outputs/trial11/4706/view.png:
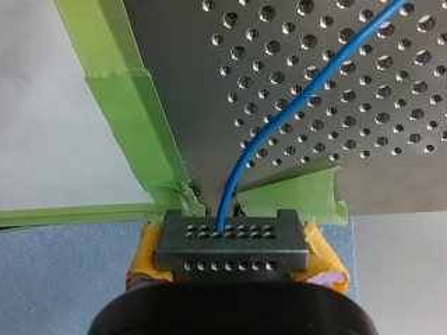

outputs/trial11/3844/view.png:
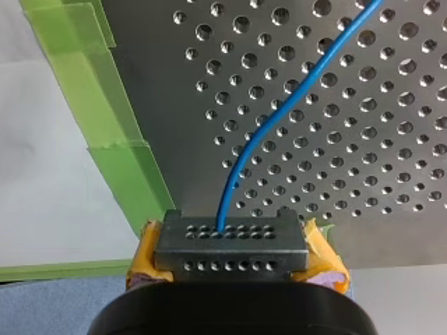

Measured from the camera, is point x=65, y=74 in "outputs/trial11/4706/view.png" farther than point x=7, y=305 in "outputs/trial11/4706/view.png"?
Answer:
no
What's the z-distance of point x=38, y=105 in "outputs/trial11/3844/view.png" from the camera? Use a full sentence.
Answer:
The estimated depth of point x=38, y=105 in "outputs/trial11/3844/view.png" from the camera is 270 mm.
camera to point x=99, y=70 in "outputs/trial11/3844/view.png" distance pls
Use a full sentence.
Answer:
Point x=99, y=70 in "outputs/trial11/3844/view.png" is at a depth of 247 mm.
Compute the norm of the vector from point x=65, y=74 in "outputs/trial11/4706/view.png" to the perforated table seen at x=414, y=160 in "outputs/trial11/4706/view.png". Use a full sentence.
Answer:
Point x=65, y=74 in "outputs/trial11/4706/view.png" and the perforated table seen at x=414, y=160 in "outputs/trial11/4706/view.png" are 242 mm apart.
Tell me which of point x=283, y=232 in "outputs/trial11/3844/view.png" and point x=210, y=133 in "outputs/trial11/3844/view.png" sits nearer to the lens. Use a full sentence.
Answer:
Between point x=283, y=232 in "outputs/trial11/3844/view.png" and point x=210, y=133 in "outputs/trial11/3844/view.png", the one closer to the camera is point x=283, y=232 in "outputs/trial11/3844/view.png".
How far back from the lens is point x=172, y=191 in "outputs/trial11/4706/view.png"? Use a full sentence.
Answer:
The z-distance from the camera to point x=172, y=191 in "outputs/trial11/4706/view.png" is 346 mm.
